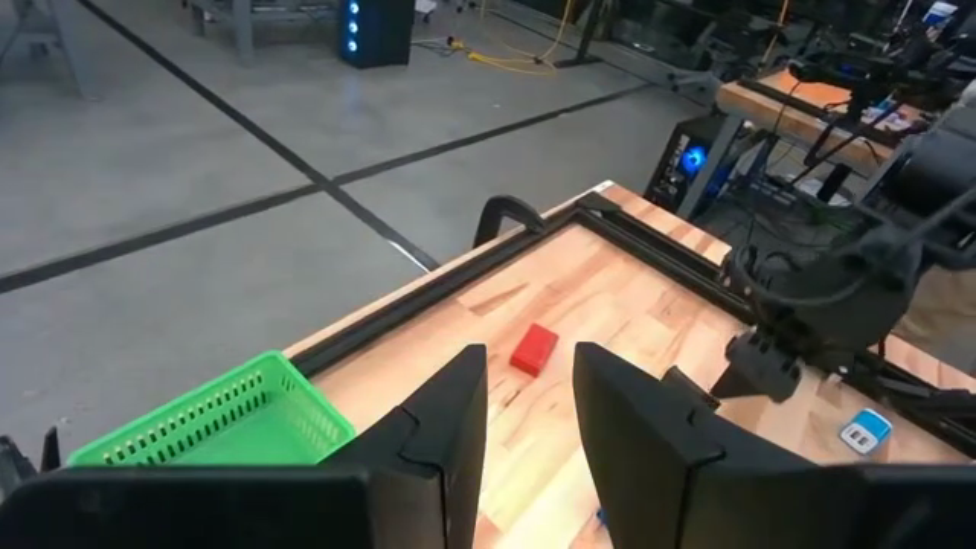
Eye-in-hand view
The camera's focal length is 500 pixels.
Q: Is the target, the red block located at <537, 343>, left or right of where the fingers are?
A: right
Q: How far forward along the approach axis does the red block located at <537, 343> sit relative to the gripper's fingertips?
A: 40 cm
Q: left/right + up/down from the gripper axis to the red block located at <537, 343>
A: right by 4 cm and down by 20 cm
